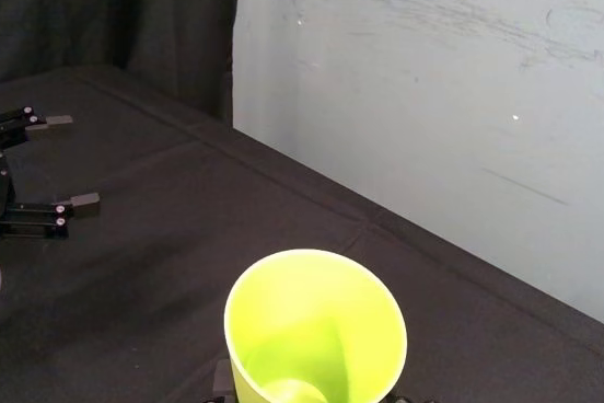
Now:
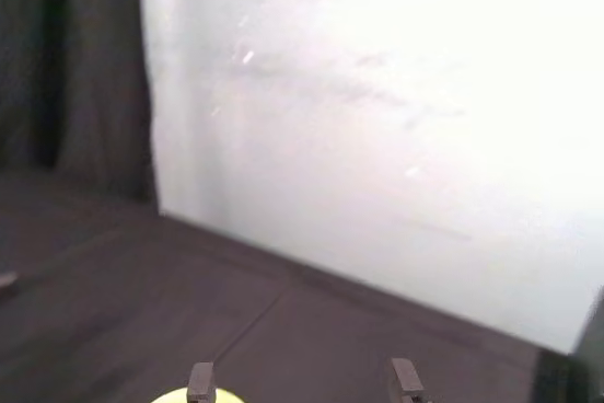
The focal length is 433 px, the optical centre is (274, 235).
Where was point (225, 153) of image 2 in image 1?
[306, 69]
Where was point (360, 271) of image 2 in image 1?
[431, 216]
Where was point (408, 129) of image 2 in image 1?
[525, 68]
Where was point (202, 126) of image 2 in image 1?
[285, 35]
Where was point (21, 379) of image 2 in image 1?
[96, 291]
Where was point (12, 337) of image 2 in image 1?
[88, 247]
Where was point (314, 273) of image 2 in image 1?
[393, 221]
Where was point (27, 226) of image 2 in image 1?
[102, 129]
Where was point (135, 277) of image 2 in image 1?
[206, 200]
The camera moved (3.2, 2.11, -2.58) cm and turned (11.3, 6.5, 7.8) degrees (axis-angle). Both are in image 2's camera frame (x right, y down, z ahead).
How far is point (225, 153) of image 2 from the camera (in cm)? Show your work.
Match in image 1: (306, 69)
Lens distortion: small
Corrected for the turn = (306, 69) rotated by (-11.3, -6.5, -7.8) degrees = (240, 162)
Parallax in x = 240 - 225 = 15 px
Pixels from centre = 240 - 274 = -34 px
Depth = (focal length · move right - pixels from centre · move ahead) / parallax = (433 · 3.2 - (-34) · (-2.58)) / 15 = (1385.6 - 87.72) / 15 = 1297.88 / 15 = 86.5 cm
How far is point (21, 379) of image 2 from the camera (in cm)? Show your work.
Match in image 1: (96, 291)
Lens distortion: small
Corrected for the turn = (96, 291) rotated by (-11.3, -6.5, -7.8) degrees = (40, 418)
Parallax in y = 418 - 379 = 39 px
Pixels from centre = 418 - 235 = 183 px
Depth = (focal length · move down - pixels from centre · move ahead) / parallax = (433 · 2.11 - 183 · (-2.58)) / 39 = (913.63 - (-472.14)) / 39 = 1385.77 / 39 = 35.5 cm
